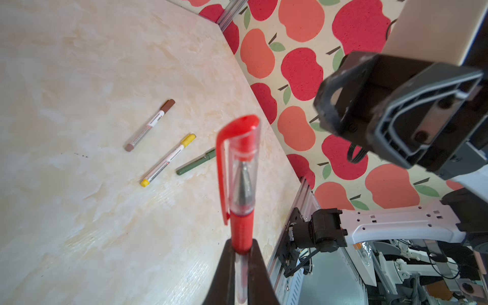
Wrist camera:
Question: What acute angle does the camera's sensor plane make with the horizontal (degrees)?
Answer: 55°

